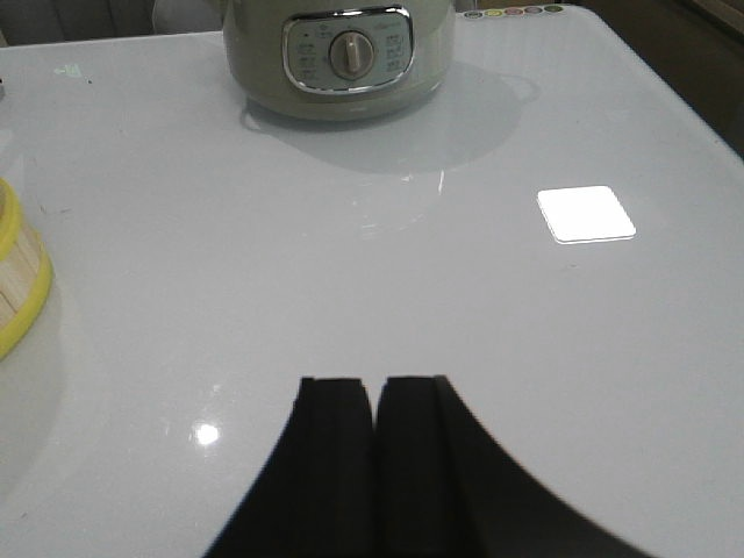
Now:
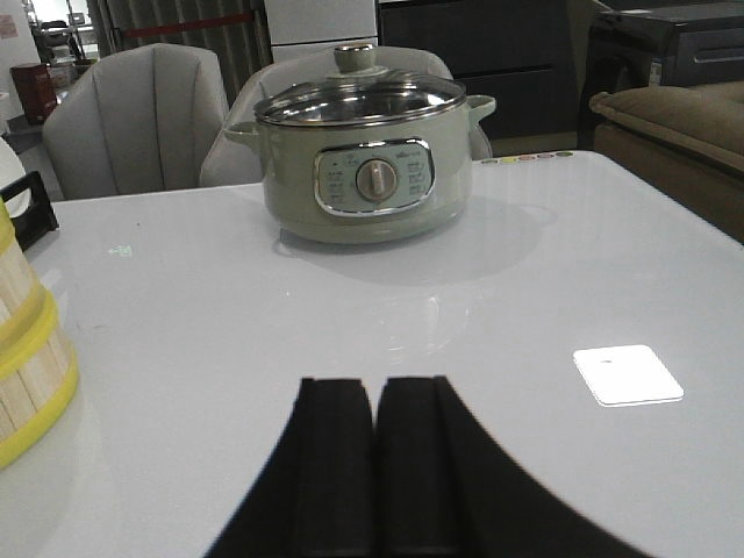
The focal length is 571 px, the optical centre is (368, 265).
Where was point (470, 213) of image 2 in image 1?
[449, 83]
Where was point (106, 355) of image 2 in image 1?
[76, 245]
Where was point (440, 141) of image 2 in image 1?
[421, 9]
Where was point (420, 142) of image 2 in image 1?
[400, 11]
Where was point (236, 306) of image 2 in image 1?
[206, 191]
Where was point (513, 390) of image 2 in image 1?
[479, 294]
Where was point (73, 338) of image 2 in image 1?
[40, 224]
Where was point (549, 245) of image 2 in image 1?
[527, 128]
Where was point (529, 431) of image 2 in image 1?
[491, 338]
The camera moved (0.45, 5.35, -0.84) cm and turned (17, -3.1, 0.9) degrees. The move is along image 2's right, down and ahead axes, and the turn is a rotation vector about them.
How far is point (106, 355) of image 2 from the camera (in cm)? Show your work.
In image 1: (76, 245)
Lens distortion: small
Corrected for the turn = (76, 245) rotated by (-17, 3.1, -0.9) degrees = (106, 421)
Shift in y = 421 - 355 = 66 px
Pixels from centre = 421 - 265 = 156 px
Depth = (focal length · move down - pixels from centre · move ahead) / shift = (571 · 5.35 - 156 · (-0.84)) / 66 = (3054.85 - (-131.04)) / 66 = 3185.89 / 66 = 48.3 cm
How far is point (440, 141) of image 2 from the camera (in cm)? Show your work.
In image 1: (421, 9)
Lens distortion: small
Corrected for the turn = (421, 9) rotated by (-17, 3.1, -0.9) degrees = (445, 192)
Shift in y = 192 - 141 = 51 px
Pixels from centre = 192 - 265 = -73 px
Depth = (focal length · move down - pixels from centre · move ahead) / shift = (571 · 5.35 - (-73) · (-0.84)) / 51 = (3054.85 - 61.32) / 51 = 2993.53 / 51 = 58.7 cm
